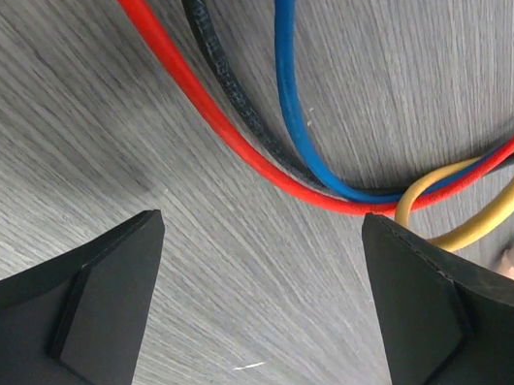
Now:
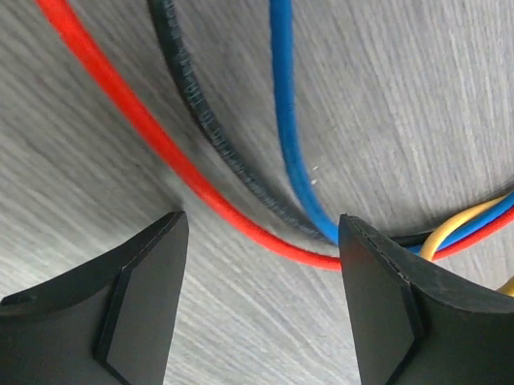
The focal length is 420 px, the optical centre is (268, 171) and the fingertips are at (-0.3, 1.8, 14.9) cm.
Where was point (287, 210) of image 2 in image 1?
[282, 150]
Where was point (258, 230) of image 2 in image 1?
[260, 163]
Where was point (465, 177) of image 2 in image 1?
[449, 134]
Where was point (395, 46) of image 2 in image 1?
out of view
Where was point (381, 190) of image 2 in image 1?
[371, 139]
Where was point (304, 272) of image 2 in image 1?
[293, 216]
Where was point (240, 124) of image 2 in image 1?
[243, 55]
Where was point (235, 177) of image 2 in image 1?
[235, 111]
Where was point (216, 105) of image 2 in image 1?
[222, 32]
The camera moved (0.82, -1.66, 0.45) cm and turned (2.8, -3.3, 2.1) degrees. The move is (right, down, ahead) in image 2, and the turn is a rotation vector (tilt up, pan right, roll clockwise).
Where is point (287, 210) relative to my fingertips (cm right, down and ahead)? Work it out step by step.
In image 1: (282, 150)
Lens distortion: small
With the camera's turn undone = (282, 150) rotated by (-2.8, 3.3, -2.1) degrees = (306, 170)
Shift in y = 170 - 210 = -40 px
Pixels from centre = 170 - 171 = -1 px
Depth = (focal length · move down - pixels from centre · move ahead) / shift = (420 · (-1.66) - (-1) · 0.45) / (-40) = (-697.2 - (-0.45)) / (-40) = -696.75 / (-40) = 17.4 cm
Right of the camera = (x - centre x) · depth / focal length = (287 - 268) · 17.4 / 420 = 0.8 cm
Down from the camera = (y - centre y) · depth / focal length = (210 - 171) · 17.4 / 420 = 1.6 cm
Offset = (right, down, depth) - fingertips = (0.8, 1.6, 17.4) - (-0.3, 1.8, 14.9) = (1.1, -0.2, 2.5) cm
Is that point where the fingertips would close? no
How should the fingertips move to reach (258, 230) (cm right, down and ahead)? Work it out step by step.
In image 1: (260, 163)
Lens distortion: small
With the camera's turn undone = (260, 163) rotated by (-2.8, 3.3, -2.1) degrees = (284, 183)
Shift in y = 183 - 230 = -47 px
Pixels from centre = 183 - 171 = 12 px
Depth = (focal length · move down - pixels from centre · move ahead) / shift = (420 · (-1.66) - 12 · 0.45) / (-47) = (-697.2 - 5.4) / (-47) = -702.6 / (-47) = 14.9 cm
Right of the camera = (x - centre x) · depth / focal length = (258 - 268) · 14.9 / 420 = -0.4 cm
Down from the camera = (y - centre y) · depth / focal length = (230 - 171) · 14.9 / 420 = 2.1 cm
Offset = (right, down, depth) - fingertips = (-0.4, 2.1, 14.9) - (-0.3, 1.8, 14.9) = (-0.1, 0.3, 0.0) cm
Is that point where the fingertips would close? yes
